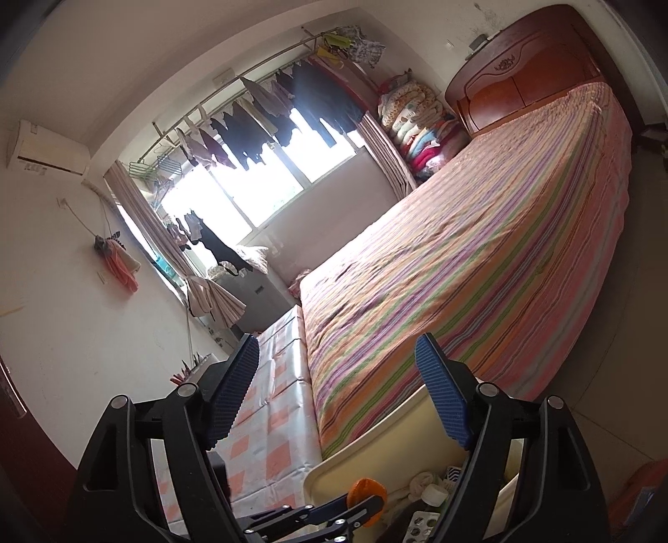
Is it the case that the spot at (479, 376) is closer to the camera than the spot at (156, 276)?
Answer: Yes
Is it the case that the spot at (378, 397) is closer to the camera than the spot at (372, 100)?
Answer: Yes
Is it the case that the spot at (475, 112) is closer to the camera than the spot at (395, 388)?
Answer: No
Estimate the camera's range to the spot at (208, 134). Tell me briefly.
Answer: Roughly 1.97 metres from the viewpoint.
Quick check: how far is the spot at (372, 100) from the spot at (475, 112)? Answer in a sentence.
Answer: I'd say 1.42 metres.
Now find how far the spot at (156, 276) is from the spot at (395, 388). Tell me briefly.
Answer: About 1.86 metres apart.
I'd like to know the distance between the spot at (378, 397) and the spot at (479, 376). Tell me briefly.
Answer: Somewhere around 0.17 metres.
